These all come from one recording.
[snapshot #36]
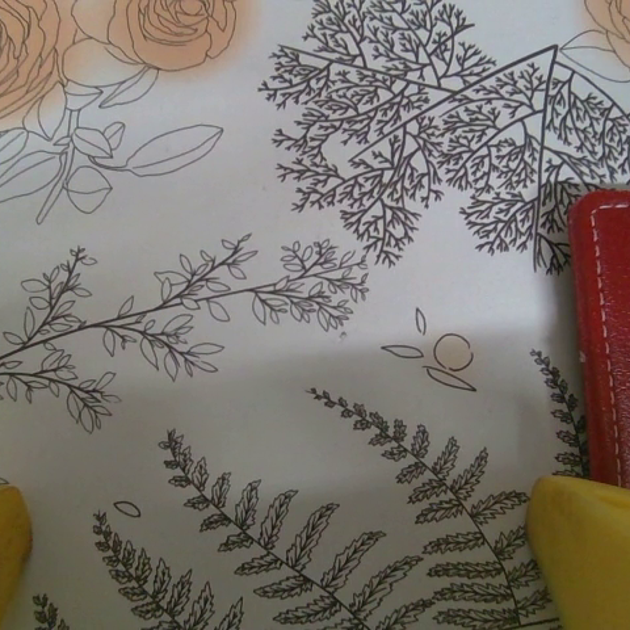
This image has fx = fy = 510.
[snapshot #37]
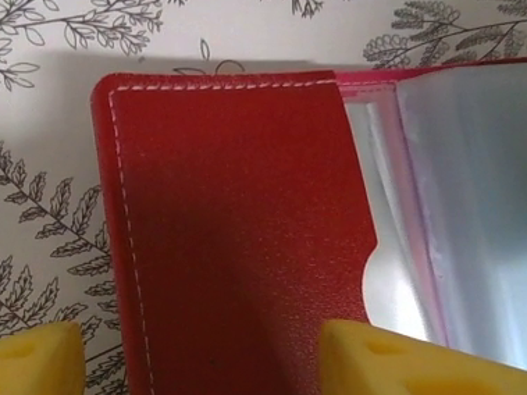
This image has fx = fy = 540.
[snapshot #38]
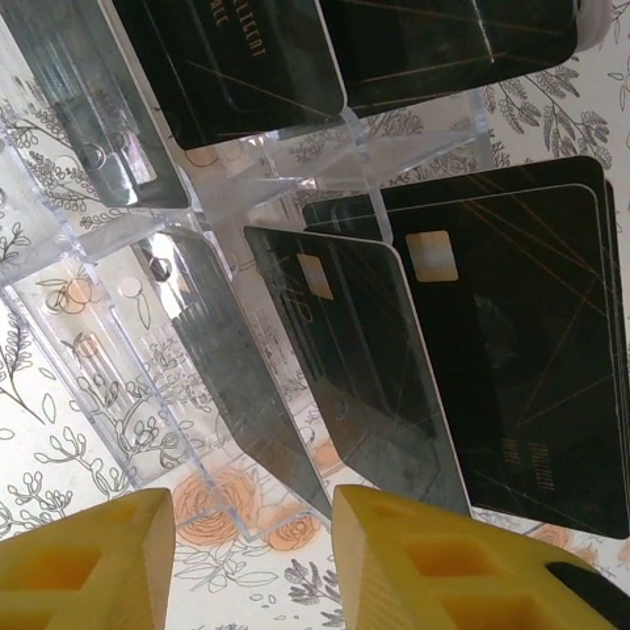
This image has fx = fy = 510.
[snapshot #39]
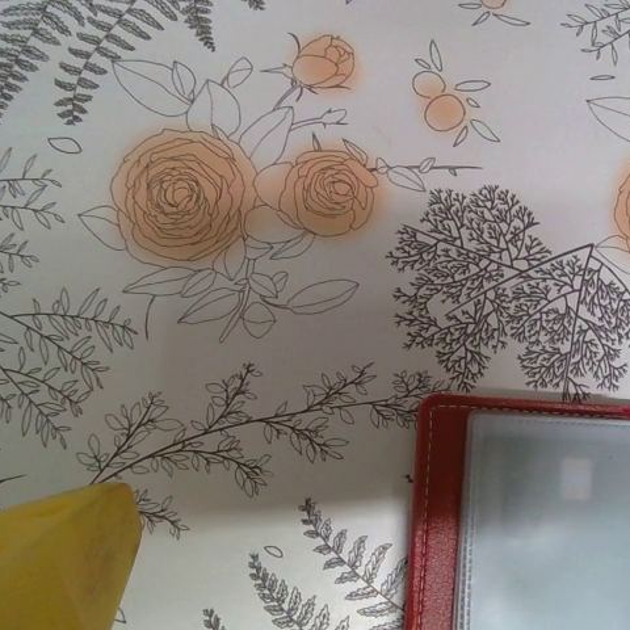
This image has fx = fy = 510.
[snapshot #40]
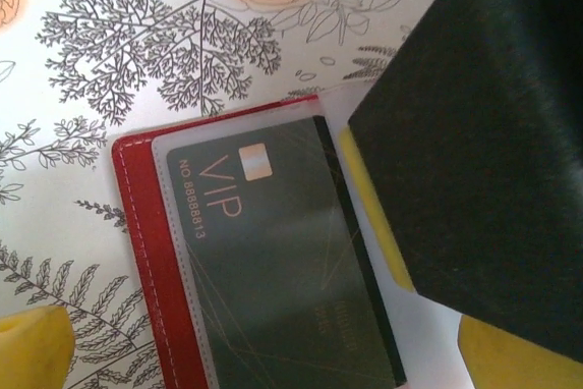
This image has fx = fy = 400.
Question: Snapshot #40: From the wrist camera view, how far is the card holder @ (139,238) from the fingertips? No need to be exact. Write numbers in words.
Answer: Five centimetres.

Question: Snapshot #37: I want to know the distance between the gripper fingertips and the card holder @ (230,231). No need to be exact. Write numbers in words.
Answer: Two centimetres.

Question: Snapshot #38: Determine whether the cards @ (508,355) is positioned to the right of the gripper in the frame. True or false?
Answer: True.

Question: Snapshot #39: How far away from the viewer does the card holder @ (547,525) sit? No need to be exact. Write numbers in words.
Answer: Fourteen centimetres.

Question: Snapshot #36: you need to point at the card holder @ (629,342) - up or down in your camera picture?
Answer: Up.

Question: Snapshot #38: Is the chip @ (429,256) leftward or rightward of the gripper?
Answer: Right.

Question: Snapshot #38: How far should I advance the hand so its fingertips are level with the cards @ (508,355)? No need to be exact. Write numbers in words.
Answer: Two centimetres.

